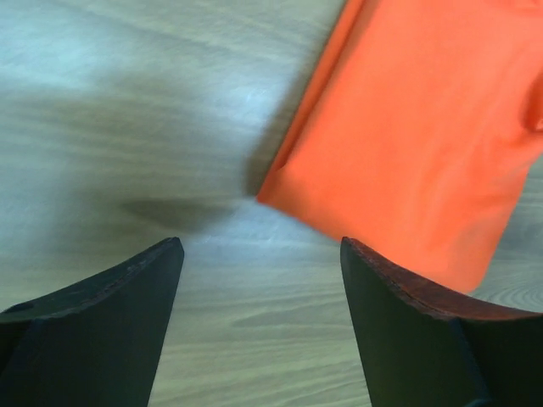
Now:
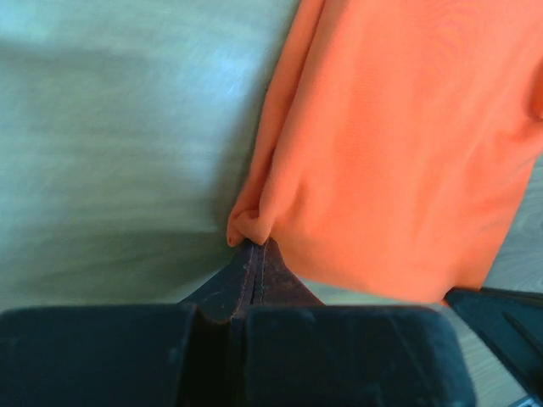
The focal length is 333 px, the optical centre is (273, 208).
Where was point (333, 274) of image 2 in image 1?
hidden
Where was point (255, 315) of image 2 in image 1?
on the gripper
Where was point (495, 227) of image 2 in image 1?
[491, 223]
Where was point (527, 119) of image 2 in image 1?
[522, 129]
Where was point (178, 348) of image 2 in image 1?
on the gripper
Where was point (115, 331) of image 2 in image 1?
on the gripper
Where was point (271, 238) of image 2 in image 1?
moved
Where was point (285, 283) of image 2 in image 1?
on the gripper
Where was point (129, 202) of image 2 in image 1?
[189, 157]
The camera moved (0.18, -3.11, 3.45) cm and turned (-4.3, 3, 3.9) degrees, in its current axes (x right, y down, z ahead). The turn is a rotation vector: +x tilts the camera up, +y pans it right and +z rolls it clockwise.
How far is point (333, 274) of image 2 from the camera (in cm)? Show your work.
Same point in image 1: hidden, so can't triangulate
Depth by eye ≈ 16.4 cm
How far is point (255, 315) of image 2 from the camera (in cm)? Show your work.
Same point in image 1: it moves with the camera, so can't triangulate
Depth by eye ≈ 3.4 cm
